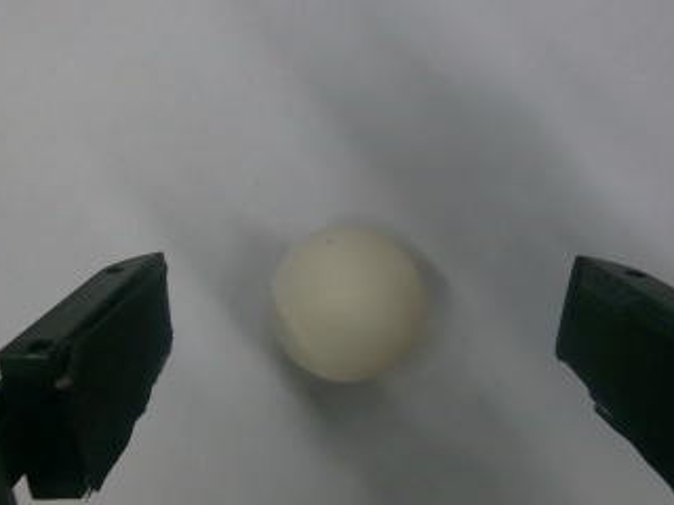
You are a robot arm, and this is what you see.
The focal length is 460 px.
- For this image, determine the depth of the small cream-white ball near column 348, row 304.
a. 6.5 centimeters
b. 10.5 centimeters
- b.
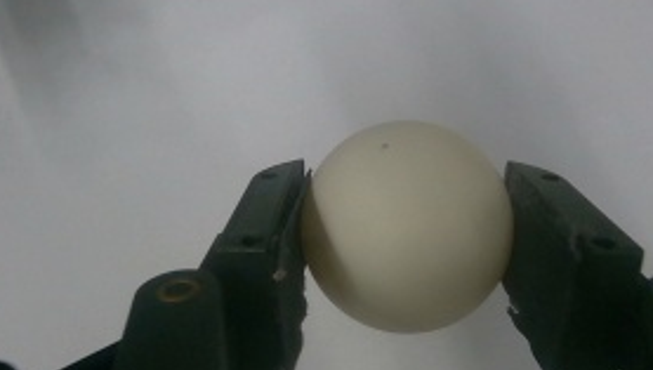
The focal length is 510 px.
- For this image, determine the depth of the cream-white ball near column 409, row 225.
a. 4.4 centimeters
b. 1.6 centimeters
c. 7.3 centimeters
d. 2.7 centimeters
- c.
